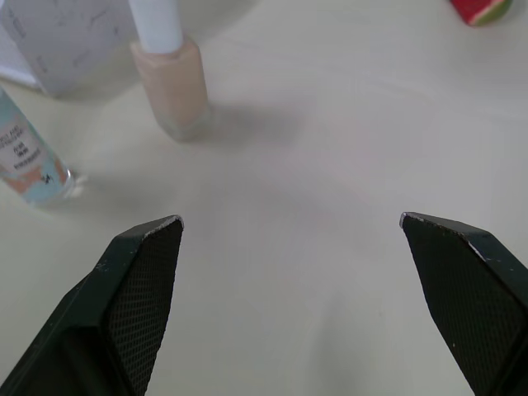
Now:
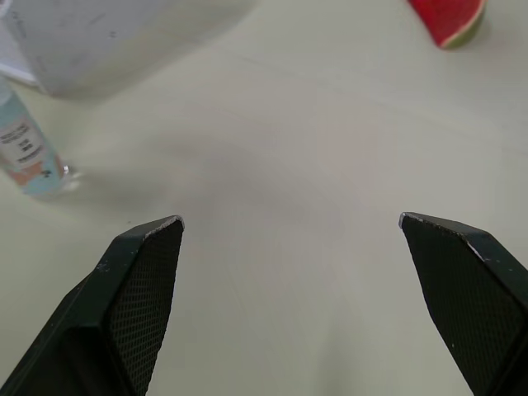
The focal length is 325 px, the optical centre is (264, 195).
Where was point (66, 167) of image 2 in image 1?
[68, 172]
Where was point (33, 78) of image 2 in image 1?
[34, 80]
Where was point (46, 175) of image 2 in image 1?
[46, 181]
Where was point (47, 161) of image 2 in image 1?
[46, 166]
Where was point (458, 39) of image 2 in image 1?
[490, 13]
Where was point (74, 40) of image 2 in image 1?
[75, 38]
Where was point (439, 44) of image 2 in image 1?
[467, 20]
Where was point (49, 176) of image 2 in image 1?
[50, 181]
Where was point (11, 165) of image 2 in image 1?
[6, 171]
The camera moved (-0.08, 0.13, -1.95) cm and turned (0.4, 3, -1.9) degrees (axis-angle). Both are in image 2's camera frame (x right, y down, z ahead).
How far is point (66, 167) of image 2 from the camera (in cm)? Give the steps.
In image 1: (68, 172)
Lens distortion: small
Without the rotation = (68, 172) rotated by (-0.4, -3, 1.9) degrees = (45, 167)
Shift in x = 45 - 66 = -21 px
Pixels from centre = 45 - 264 = -219 px
Depth = (focal length * move right - pixels from centre * move ahead) / shift = (325 * (-0.08) - (-219) * (-1.95)) / (-21) = (-26 - 427.05) / (-21) = -453.05 / (-21) = 21.6 cm
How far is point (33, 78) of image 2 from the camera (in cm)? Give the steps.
In image 1: (34, 80)
Lens distortion: small
Without the rotation = (34, 80) rotated by (-0.4, -3, 1.9) degrees = (12, 70)
Shift in x = 12 - 33 = -21 px
Pixels from centre = 12 - 264 = -252 px
Depth = (focal length * move right - pixels from centre * move ahead) / shift = (325 * (-0.08) - (-252) * (-1.95)) / (-21) = (-26 - 491.4) / (-21) = -517.4 / (-21) = 24.6 cm
